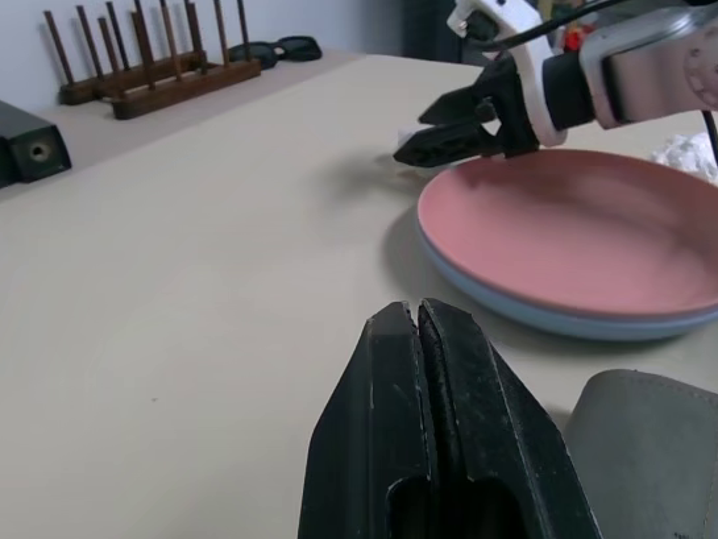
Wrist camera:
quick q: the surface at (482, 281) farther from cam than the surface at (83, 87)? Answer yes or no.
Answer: No
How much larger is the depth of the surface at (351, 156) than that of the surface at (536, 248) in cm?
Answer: 13.0
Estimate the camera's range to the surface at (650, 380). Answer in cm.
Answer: 18.5
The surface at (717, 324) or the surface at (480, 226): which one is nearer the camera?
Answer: surface at (717, 324)
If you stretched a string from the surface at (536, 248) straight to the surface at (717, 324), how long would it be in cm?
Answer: 9.9
